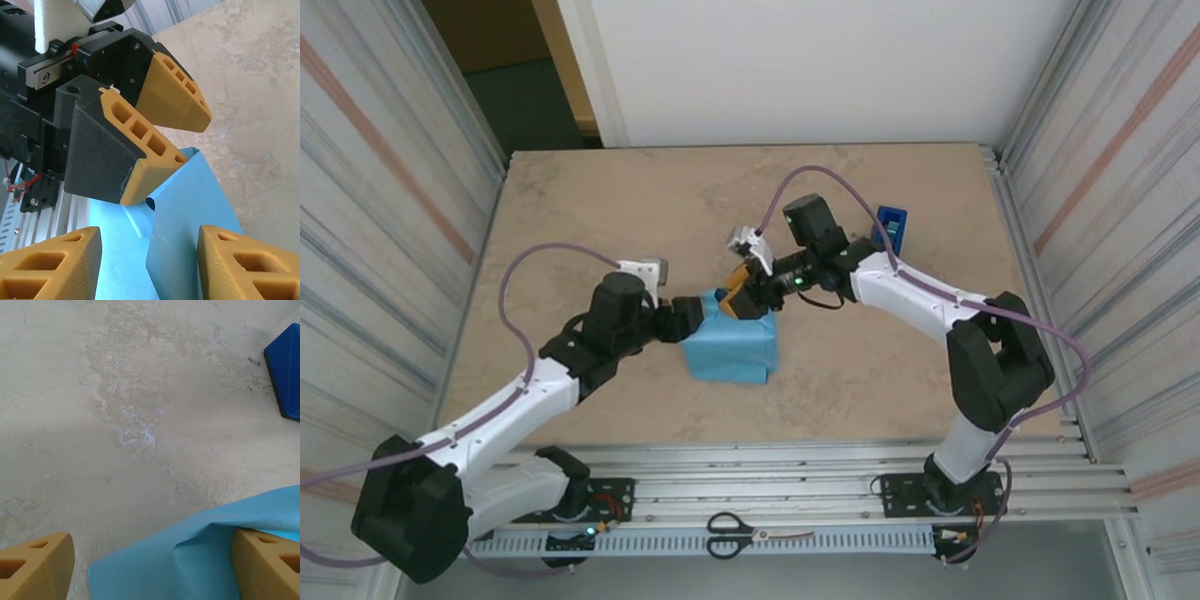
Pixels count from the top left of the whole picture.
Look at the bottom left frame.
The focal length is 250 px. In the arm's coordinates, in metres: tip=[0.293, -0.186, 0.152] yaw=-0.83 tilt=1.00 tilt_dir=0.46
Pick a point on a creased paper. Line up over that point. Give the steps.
Creased paper: at (202, 566)
Going straight down, the gripper lands at: (84, 561)
Offset right in the picture ≈ 0.019 m
Offset up in the picture ≈ -0.008 m
Picture right, in the arm's axes = (cos(yaw), sin(yaw)) = (cos(-0.83), sin(-0.83)) = (0.675, -0.738)
Picture up, in the arm's axes = (-sin(yaw), cos(yaw)) = (0.738, 0.675)
Move = offset right × picture right + offset up × picture up = 0.019 × (0.675, -0.738) + (-0.008) × (0.738, 0.675) = (0.007, -0.019) m
New position = tip + move = (0.293, -0.186) + (0.007, -0.019) = (0.300, -0.205) m
Distance to move = √(0.007² + (-0.019)²) = 0.02025 m
Already lined up (within 0.02 m)? 0.02025 ≥ 0.02, so no
